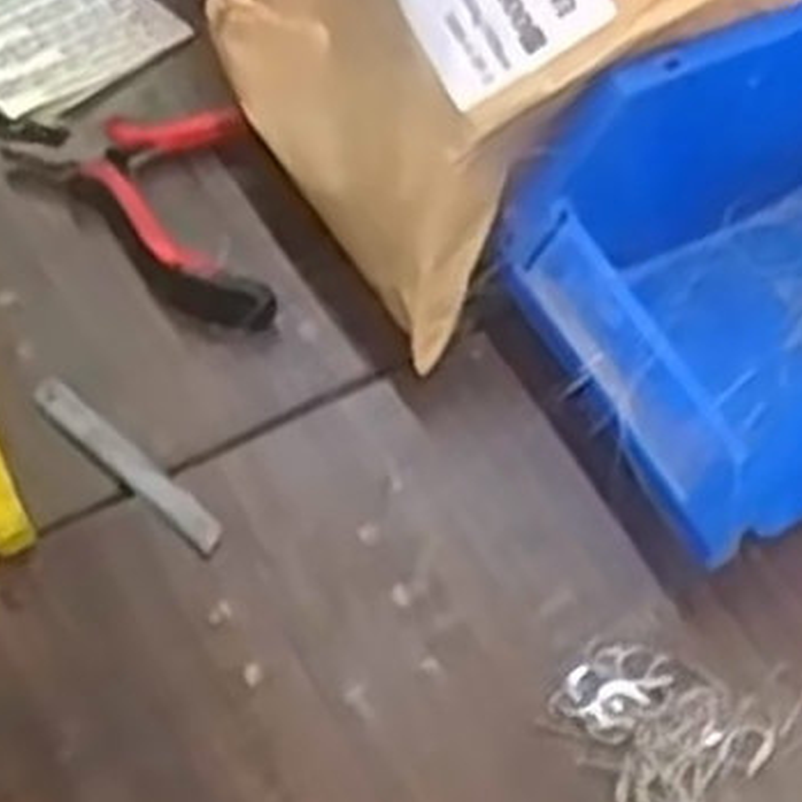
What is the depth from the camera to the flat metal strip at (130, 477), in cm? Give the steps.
Edge pixels: (36, 386), (219, 543)
Actual size across the view: about 6.8 cm
Size in pixels = sqrt((219 - 36)^2 + (543 - 386)^2) = 241 px
Focal length: about 1800 px
Depth = focal length * actual size / size in pixels = 1800 * 6.8 / 241 = 50.8 cm
